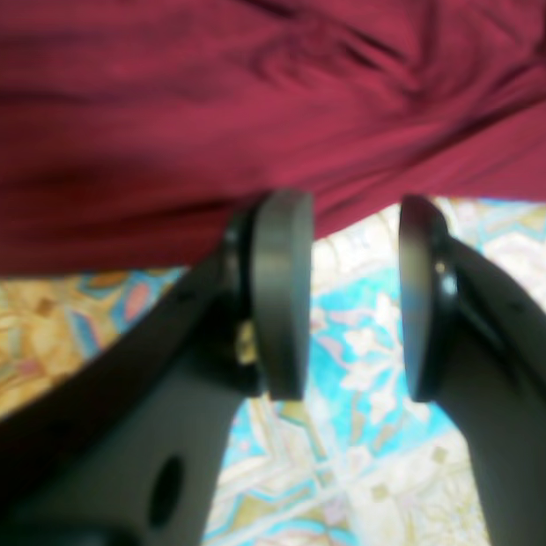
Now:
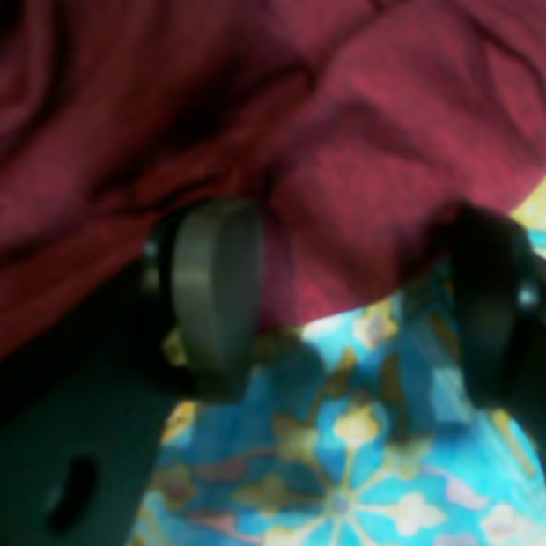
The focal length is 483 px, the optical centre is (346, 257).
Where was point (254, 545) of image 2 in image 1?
[351, 367]
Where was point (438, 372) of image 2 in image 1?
hidden
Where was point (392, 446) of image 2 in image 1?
hidden
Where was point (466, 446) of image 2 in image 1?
hidden
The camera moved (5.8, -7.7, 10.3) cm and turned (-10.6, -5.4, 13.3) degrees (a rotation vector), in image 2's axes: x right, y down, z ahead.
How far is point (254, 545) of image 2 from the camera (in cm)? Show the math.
In image 1: (351, 367)
Lens distortion: small
Corrected for the turn = (351, 367) rotated by (10.6, 5.4, -13.3) degrees = (410, 268)
Disparity in y = 268 - 545 = -277 px
Pixels from centre = 268 - 257 = 11 px
Depth = (focal length * move down - pixels from centre * move ahead) / disparity = (483 * (-7.7) - 11 * 10.3) / (-277) = (-3719.1 - 113.3) / (-277) = -3832.4 / (-277) = 13.8 cm
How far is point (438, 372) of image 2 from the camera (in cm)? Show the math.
In image 1: hidden, so can't triangulate
Estimated depth ≈ 13.3 cm
